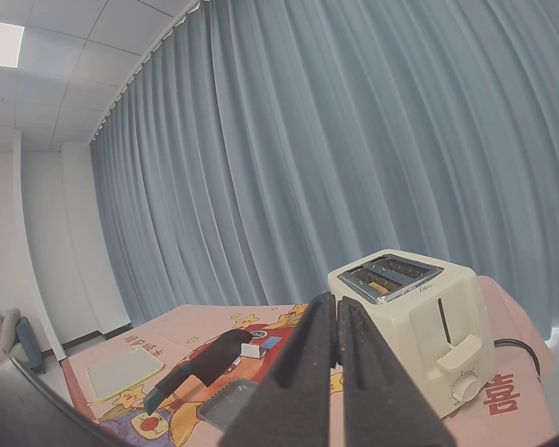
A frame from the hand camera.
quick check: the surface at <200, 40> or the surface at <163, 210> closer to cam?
surface at <200, 40>
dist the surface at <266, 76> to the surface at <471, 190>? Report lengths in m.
1.19
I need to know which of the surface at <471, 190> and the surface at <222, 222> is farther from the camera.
surface at <222, 222>
